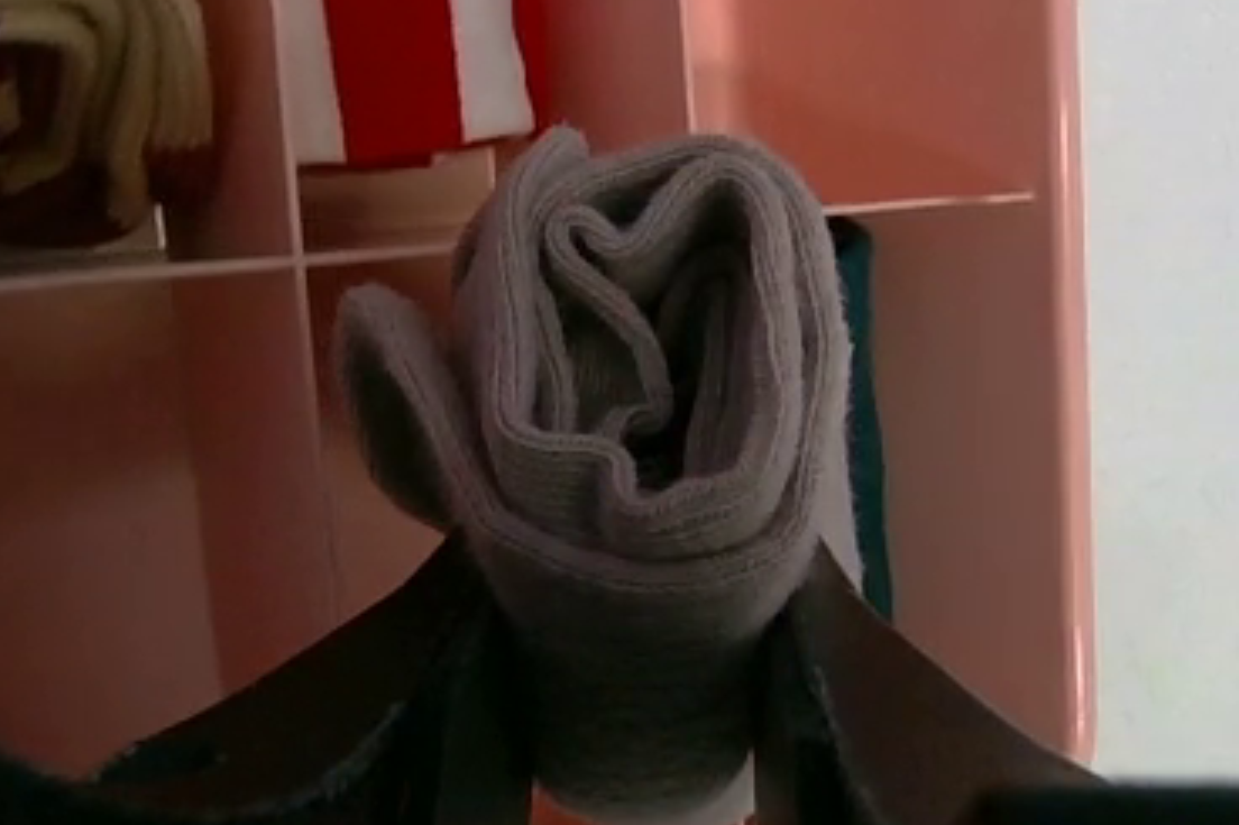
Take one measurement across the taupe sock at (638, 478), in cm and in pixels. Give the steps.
Real size ~ 3.4 cm
Edges: (482, 565), (848, 364)
Size in pixels = sqrt((848 - 482)**2 + (565 - 364)**2) = 418 px
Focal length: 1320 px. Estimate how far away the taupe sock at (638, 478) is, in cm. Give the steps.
Distance = focal length * real size / size in pixels = 1320 * 3.4 / 418 = 10.7 cm
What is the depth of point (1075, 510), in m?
0.223
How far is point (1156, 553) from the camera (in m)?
0.372
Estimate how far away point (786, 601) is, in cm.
10.8
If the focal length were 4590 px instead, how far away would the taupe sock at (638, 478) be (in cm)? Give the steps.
Distance = focal length * real size / size in pixels = 4590 * 3.4 / 418 = 37.3 cm
